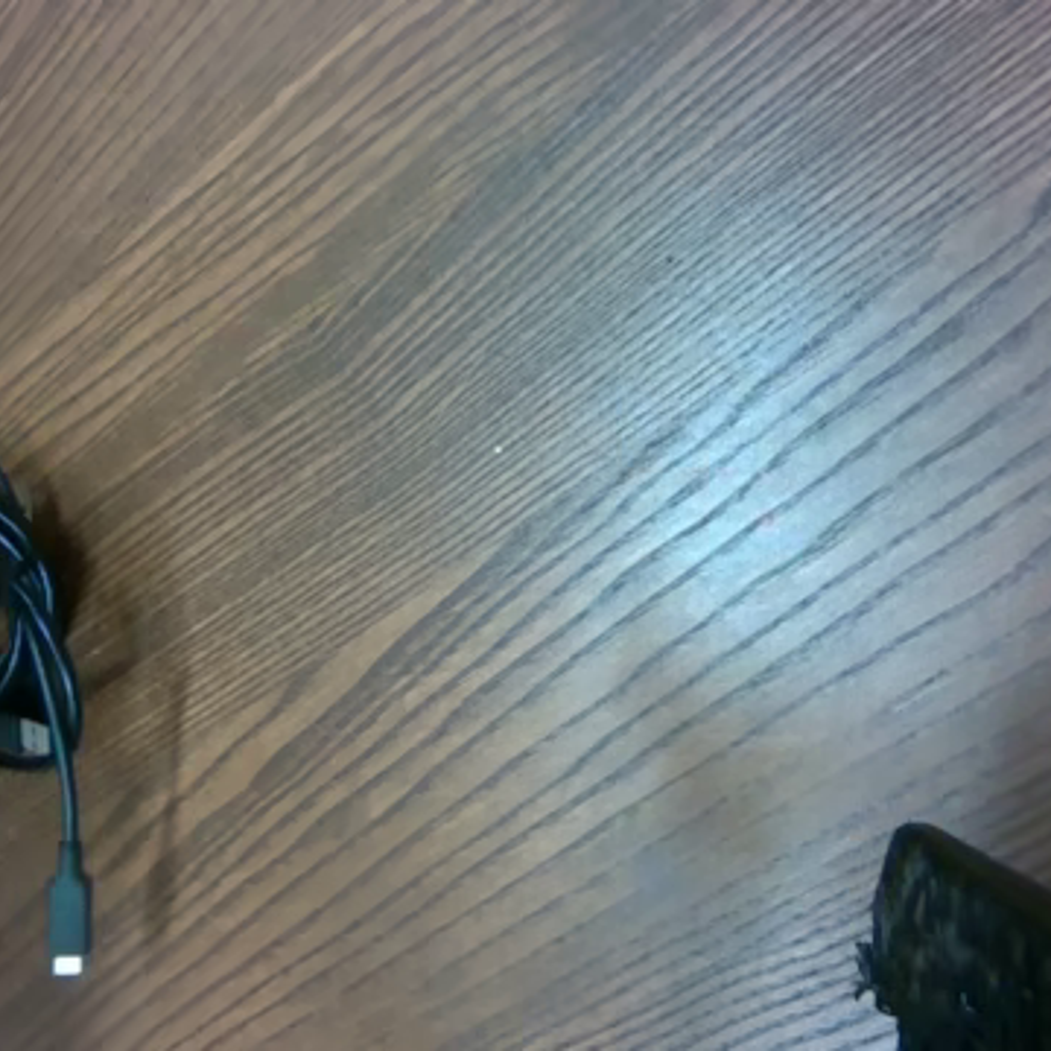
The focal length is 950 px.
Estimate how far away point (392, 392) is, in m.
0.280
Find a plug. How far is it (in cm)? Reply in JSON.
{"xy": [68, 894], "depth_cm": 29.5}
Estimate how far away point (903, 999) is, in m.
0.090
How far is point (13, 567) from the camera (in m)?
0.307
